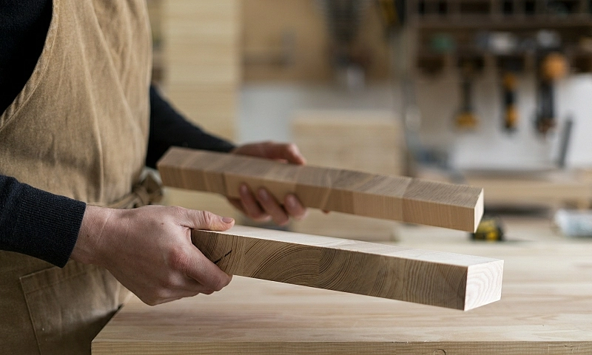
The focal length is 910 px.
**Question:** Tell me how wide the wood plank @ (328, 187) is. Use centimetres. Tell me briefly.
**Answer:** About 5.2 cm.

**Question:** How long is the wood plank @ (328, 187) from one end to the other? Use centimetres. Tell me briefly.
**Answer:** Around 42.0 cm long.

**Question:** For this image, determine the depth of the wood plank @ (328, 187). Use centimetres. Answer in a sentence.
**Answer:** That's 116.7 cm.

